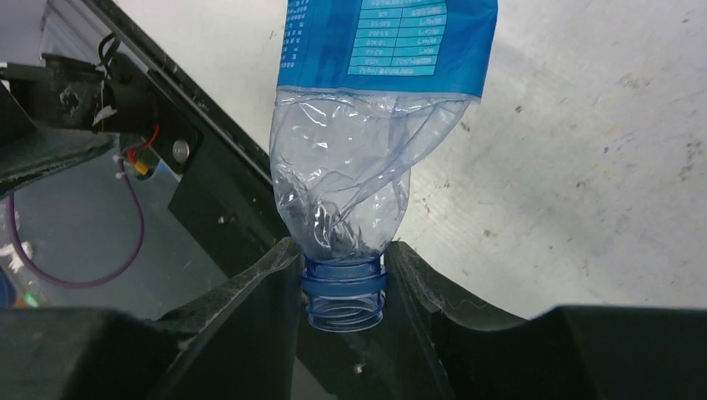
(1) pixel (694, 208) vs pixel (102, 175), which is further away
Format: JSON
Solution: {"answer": "pixel (102, 175)"}
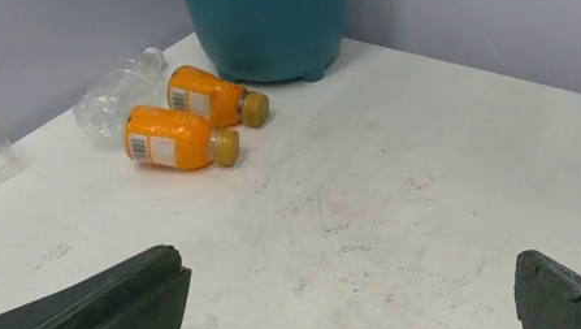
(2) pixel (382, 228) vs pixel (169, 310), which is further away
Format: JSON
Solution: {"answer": "pixel (382, 228)"}
